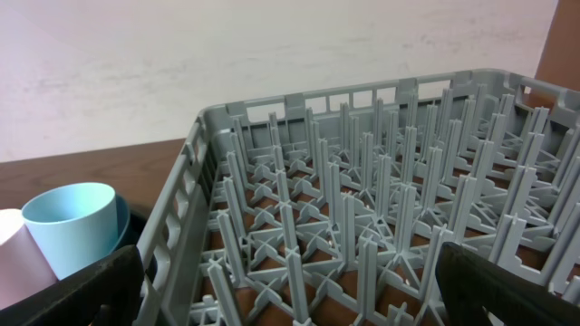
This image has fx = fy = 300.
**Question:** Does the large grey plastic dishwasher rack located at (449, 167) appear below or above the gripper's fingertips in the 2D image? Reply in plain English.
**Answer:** In the 2D image, the large grey plastic dishwasher rack located at (449, 167) is above the gripper's fingertips.

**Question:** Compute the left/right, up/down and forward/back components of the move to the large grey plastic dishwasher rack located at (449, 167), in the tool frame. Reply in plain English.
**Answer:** Move 21.2 cm to the right, 9.6 cm down and 27.7 cm forward.

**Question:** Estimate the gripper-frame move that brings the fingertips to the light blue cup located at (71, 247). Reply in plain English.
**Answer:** Measured from the fingertips in the gripper frame, the light blue cup located at (71, 247) lies 19.8 cm to the left, 11.1 cm down and 13.6 cm forward.

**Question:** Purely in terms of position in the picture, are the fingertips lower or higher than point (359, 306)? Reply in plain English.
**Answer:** The fingertips are higher in the picture.

